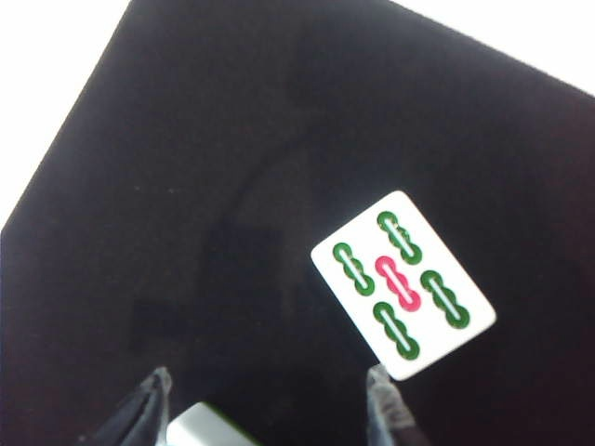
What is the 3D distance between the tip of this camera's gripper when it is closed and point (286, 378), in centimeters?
4.8

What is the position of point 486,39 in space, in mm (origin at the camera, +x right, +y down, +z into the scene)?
(58, -59, 136)

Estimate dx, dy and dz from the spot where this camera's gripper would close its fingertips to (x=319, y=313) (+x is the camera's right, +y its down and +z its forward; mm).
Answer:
(14, -8, 45)

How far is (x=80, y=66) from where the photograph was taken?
0.568 ft

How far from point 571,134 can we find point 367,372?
96mm

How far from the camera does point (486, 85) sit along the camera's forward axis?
0.134 m

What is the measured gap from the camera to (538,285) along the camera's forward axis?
0.126 metres

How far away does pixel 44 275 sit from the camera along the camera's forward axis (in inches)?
6.57

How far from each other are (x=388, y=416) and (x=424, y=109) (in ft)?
0.313

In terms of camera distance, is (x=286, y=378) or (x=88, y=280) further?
(x=88, y=280)

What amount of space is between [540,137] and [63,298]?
17.7 centimetres

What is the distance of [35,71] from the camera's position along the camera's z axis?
0.179 metres

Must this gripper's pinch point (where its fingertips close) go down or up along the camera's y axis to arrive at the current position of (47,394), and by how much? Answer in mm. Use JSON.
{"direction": "down", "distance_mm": 27}

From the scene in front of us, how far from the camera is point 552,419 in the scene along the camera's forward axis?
122 mm

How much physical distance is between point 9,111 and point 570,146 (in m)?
0.214

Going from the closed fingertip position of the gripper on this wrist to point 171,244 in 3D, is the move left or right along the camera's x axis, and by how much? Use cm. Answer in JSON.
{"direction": "left", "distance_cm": 4.0}

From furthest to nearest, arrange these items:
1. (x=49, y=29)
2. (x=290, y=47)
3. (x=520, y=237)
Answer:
1. (x=49, y=29)
2. (x=290, y=47)
3. (x=520, y=237)

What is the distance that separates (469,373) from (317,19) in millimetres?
127

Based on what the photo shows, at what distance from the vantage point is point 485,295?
128 mm

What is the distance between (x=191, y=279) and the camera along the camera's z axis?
152 millimetres

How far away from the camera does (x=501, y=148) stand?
0.430 feet

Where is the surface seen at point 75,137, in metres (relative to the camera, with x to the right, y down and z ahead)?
(-0.091, -0.035, 0.168)

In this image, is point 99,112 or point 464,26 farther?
point 99,112

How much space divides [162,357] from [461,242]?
11.0 cm

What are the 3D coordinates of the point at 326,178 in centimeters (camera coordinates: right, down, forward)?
(0.7, -1.5, 14.3)

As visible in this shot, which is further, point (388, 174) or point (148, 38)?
point (148, 38)

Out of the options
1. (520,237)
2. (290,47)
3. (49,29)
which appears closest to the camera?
(520,237)
